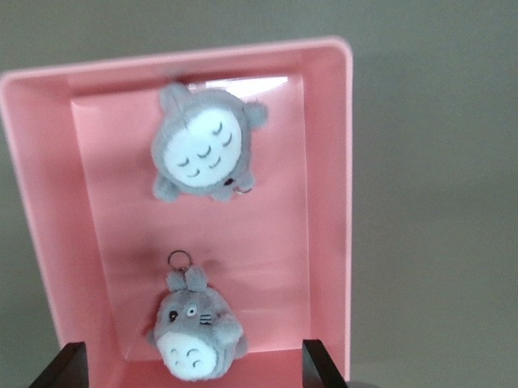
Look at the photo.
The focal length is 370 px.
fingertips to the small grey plush toy near x=201, y=147 (centimeters) = 16.1
the pink bin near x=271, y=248 lateral side relative to the gripper = right
the pink bin ahead of fingertips along the tool axis (centimeters) = 21.8
